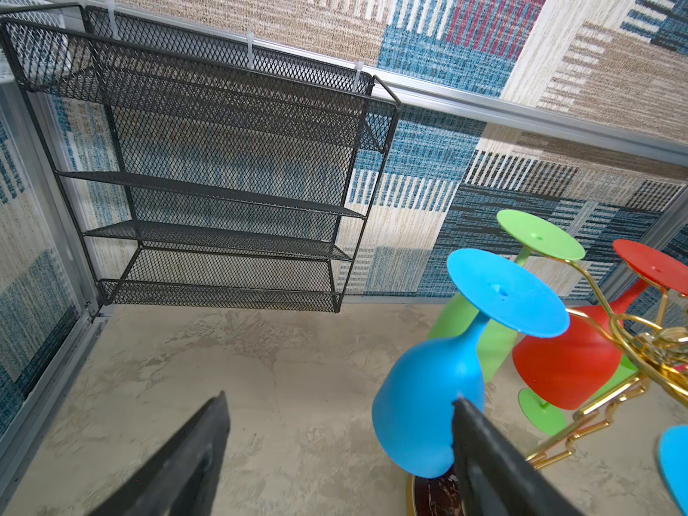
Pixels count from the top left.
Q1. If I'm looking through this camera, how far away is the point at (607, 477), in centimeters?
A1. Around 43.7cm.

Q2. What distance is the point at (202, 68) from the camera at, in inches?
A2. I'd say 13.2in.

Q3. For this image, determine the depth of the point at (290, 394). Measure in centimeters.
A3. 42.6cm, roughly.

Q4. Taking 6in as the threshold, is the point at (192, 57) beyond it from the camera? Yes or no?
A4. yes

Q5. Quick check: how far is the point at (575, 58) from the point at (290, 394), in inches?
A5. Best guess: 25.5in.

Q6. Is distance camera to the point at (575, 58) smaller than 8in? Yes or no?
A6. no

